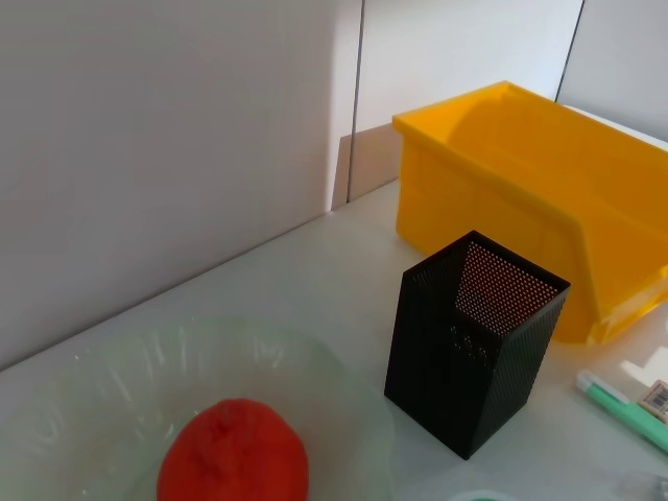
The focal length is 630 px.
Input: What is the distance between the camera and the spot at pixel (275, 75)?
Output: 478 mm
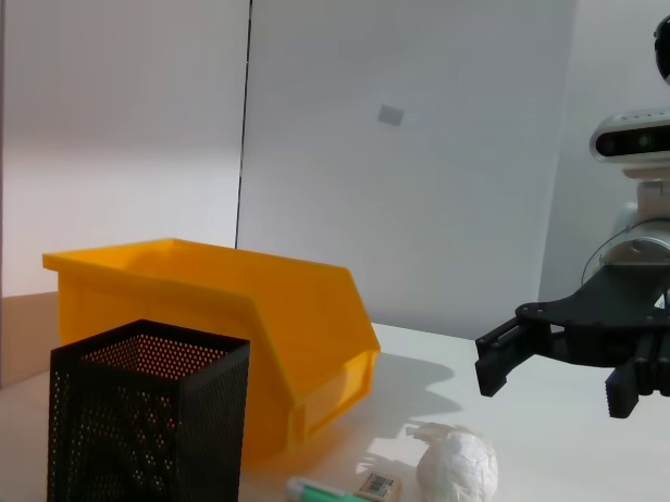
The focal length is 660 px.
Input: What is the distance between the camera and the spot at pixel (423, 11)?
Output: 792 mm
